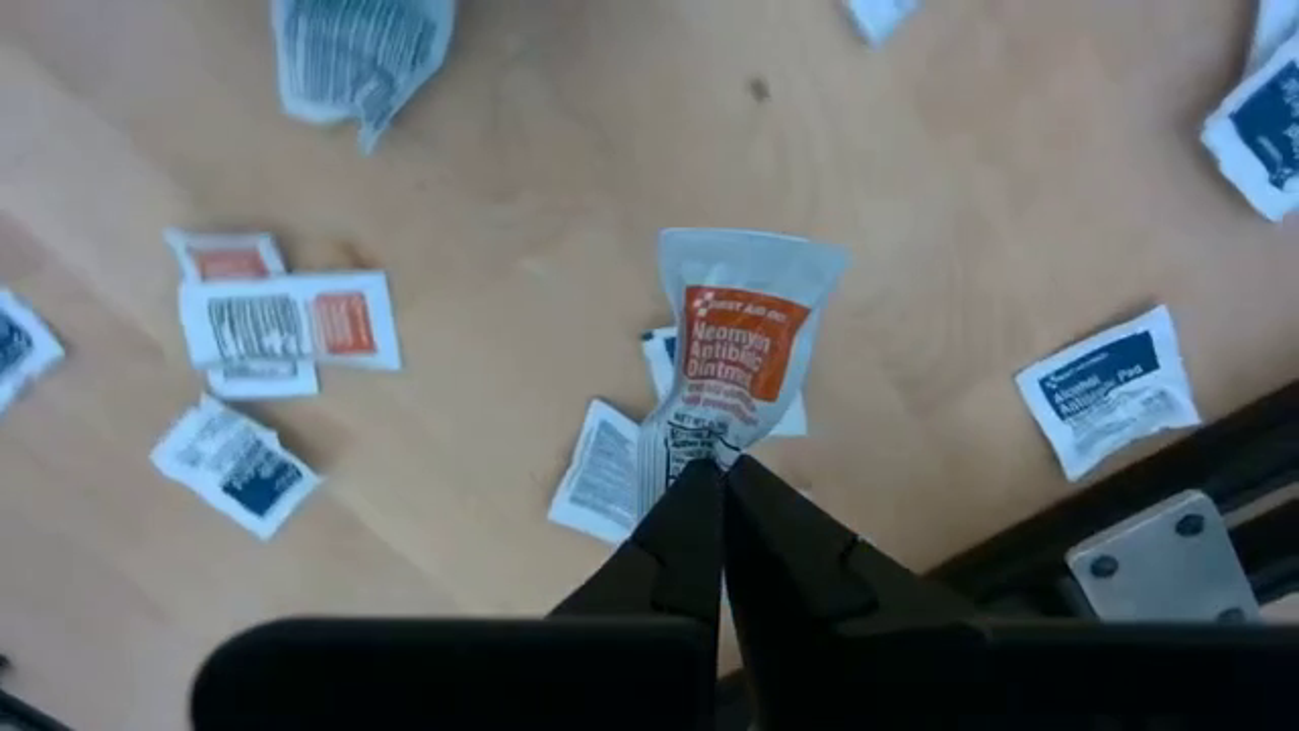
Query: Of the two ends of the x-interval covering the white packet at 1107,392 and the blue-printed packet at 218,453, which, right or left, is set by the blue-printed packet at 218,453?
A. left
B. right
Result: A
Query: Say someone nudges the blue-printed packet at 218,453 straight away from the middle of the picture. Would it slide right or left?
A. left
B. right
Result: A
